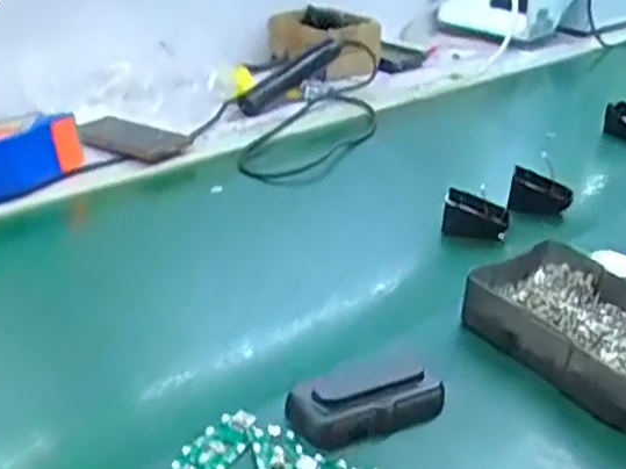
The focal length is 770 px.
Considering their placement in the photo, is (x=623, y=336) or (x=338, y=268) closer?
(x=623, y=336)

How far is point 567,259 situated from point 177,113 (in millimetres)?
600

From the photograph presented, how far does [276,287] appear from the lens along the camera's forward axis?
3.356ft

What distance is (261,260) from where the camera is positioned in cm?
101.2

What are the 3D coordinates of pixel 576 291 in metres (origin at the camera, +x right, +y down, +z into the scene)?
(0.222, 0.048, 0.650)

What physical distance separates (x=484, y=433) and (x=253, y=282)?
0.541 meters

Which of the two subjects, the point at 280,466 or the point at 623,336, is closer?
the point at 280,466

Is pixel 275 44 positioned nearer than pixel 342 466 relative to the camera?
No

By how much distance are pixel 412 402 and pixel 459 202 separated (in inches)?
11.99

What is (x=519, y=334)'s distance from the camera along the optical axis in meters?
0.590

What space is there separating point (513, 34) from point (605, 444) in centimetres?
119.7

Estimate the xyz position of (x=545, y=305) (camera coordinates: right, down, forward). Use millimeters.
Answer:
(190, 58, 630)

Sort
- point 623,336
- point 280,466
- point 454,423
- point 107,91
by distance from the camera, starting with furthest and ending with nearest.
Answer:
point 107,91
point 623,336
point 454,423
point 280,466

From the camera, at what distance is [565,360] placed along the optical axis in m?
0.545

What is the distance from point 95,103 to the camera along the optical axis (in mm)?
1098

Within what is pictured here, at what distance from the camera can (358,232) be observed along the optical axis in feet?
3.131

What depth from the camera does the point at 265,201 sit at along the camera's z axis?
3.171 feet

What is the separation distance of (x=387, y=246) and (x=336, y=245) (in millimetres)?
69

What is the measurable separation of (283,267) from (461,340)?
414 millimetres

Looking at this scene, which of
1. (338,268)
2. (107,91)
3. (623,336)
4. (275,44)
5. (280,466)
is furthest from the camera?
(275,44)

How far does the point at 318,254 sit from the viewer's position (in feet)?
3.253

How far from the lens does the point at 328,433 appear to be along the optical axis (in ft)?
1.646

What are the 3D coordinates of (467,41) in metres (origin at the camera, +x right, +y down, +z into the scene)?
(0.330, -0.413, 1.649)
